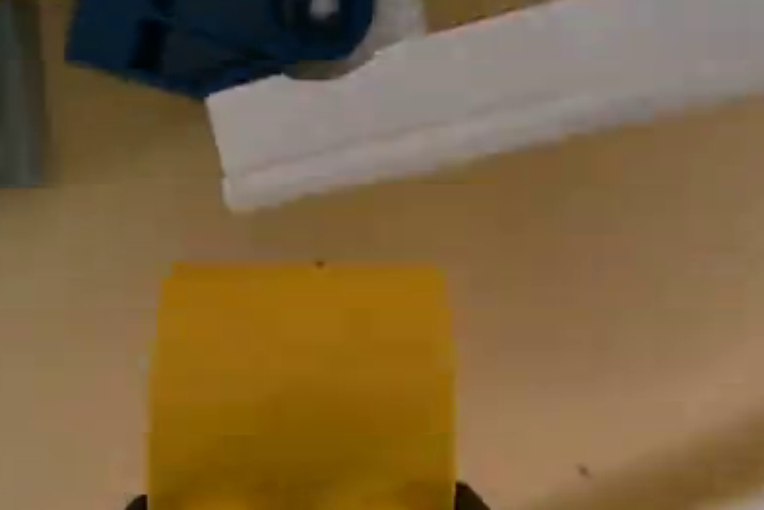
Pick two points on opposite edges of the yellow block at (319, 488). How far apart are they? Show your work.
Actual size ≈ 3.2 cm
Opposite edges: (150, 488), (452, 488)
Apparent size = 452 - 150 = 302 px
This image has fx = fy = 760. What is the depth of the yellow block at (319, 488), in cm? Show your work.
Distance from the camera = focal length · actual size / apparent size = 760 · 3.2 / 302 = 8.1 cm
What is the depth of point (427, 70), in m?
0.093
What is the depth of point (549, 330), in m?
0.136
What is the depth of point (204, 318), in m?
0.084
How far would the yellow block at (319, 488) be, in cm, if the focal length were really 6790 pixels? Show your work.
Distance from the camera = focal length · actual size / apparent size = 6790 · 3.2 / 302 = 71.9 cm
